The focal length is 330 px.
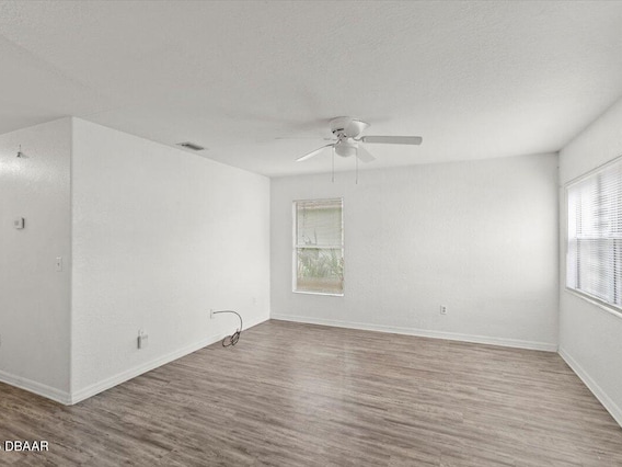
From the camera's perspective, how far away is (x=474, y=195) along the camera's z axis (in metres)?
4.55

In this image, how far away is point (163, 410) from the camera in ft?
8.86

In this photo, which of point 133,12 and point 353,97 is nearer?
point 133,12

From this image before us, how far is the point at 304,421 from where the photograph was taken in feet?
8.36

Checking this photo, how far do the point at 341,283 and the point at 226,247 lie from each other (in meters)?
1.93

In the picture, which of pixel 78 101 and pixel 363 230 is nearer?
pixel 78 101

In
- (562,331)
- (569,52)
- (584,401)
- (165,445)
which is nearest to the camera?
(569,52)

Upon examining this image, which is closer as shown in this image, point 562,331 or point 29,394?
point 29,394

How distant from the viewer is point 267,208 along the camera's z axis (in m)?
5.80

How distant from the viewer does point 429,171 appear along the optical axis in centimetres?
478

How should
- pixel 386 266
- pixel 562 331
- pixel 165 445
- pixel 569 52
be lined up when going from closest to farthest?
pixel 569 52 → pixel 165 445 → pixel 562 331 → pixel 386 266

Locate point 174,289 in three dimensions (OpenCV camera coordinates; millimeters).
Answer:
(-1593, 659, 3878)

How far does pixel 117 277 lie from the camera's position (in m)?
3.22

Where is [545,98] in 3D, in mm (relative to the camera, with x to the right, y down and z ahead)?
(1765, -1016, 2502)

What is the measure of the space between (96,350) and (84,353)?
12cm

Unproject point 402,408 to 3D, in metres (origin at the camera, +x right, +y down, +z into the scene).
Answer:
(0.75, 1.44, 2.74)

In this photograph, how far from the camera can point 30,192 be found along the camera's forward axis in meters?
3.06

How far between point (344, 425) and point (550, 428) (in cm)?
152

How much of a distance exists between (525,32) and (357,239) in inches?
147

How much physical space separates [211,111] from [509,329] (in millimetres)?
4410

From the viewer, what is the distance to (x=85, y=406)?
9.06 ft

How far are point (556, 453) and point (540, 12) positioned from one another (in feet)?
8.52

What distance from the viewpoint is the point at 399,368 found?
11.8 ft
